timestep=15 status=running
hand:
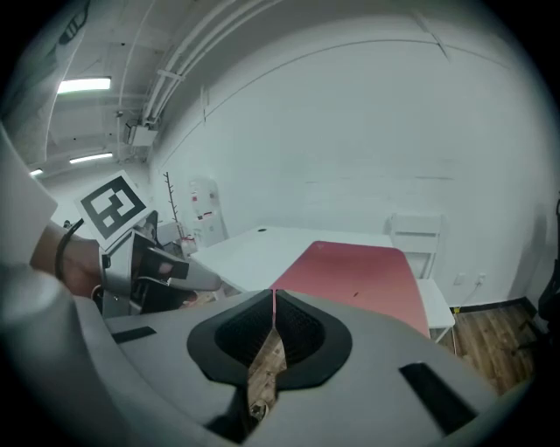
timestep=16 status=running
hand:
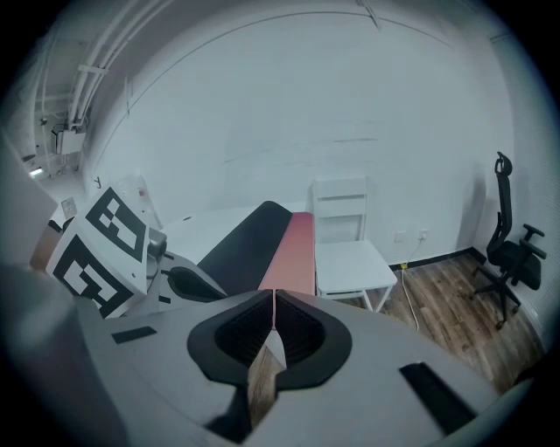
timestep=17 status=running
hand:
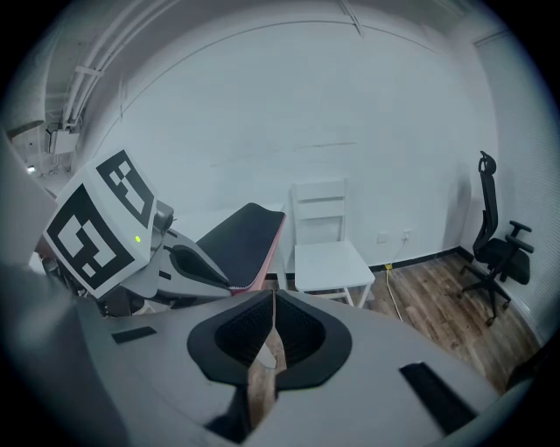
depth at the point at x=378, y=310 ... 26.7 inches
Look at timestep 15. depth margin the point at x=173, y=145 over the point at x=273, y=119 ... 32.5 inches
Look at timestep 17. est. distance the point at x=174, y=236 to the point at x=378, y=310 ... 44.4 inches
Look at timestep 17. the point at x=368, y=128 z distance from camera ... 24.5 inches
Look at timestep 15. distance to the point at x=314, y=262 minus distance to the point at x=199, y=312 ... 15.3 inches
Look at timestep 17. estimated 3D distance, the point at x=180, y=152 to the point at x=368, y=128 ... 51.6 inches
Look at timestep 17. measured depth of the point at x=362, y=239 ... 35.8 inches
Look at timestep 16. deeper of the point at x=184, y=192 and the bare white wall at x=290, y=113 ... the point at x=184, y=192
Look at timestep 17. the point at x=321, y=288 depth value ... 21.5 inches
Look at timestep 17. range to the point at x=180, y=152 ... 31.1 inches
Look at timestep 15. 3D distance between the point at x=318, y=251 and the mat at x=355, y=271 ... 6.9 inches
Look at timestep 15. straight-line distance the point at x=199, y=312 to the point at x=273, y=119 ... 45.9 inches
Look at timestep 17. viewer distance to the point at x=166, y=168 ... 33.2 inches
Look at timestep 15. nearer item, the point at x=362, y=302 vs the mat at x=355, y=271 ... the point at x=362, y=302
